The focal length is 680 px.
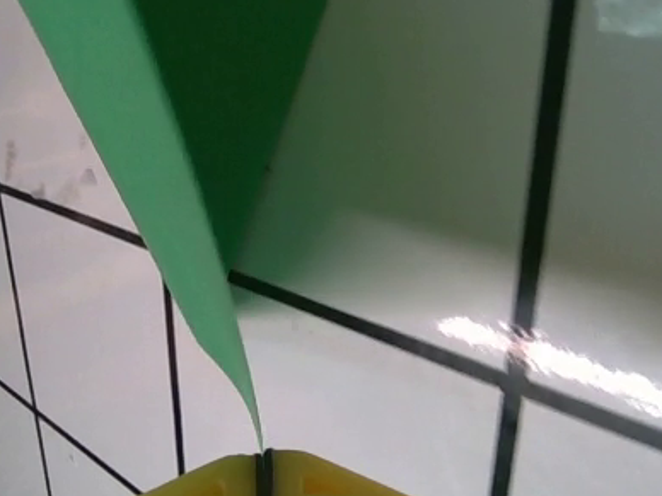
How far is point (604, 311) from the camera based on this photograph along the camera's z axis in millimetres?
112

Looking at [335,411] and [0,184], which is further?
[0,184]

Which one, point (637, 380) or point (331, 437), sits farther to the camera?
point (331, 437)

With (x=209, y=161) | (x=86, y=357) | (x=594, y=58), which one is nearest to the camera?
(x=594, y=58)

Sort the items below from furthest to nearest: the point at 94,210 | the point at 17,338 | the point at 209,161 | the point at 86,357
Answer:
the point at 17,338 → the point at 86,357 → the point at 94,210 → the point at 209,161

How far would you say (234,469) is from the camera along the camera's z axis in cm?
8.3

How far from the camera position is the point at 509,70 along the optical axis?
11.0 cm

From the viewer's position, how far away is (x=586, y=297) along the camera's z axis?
0.113 meters

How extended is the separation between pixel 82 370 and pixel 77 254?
48mm

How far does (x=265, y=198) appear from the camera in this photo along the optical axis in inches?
5.99

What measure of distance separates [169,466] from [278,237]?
10.4 centimetres

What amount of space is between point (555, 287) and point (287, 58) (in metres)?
0.066

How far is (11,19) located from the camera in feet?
0.655

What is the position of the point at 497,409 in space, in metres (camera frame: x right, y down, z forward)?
(0.031, 0.030, 0.130)

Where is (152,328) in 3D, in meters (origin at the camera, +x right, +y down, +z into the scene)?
(-0.054, 0.024, 0.198)

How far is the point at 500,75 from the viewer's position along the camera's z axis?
11.1 centimetres

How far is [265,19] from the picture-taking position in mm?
127

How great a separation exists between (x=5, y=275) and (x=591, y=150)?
0.229 metres

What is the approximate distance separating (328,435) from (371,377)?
0.078ft

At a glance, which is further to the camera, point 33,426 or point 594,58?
point 33,426

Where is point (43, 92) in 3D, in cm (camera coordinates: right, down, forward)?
(-8.9, -4.8, 20.0)

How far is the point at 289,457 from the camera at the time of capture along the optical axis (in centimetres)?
8.7
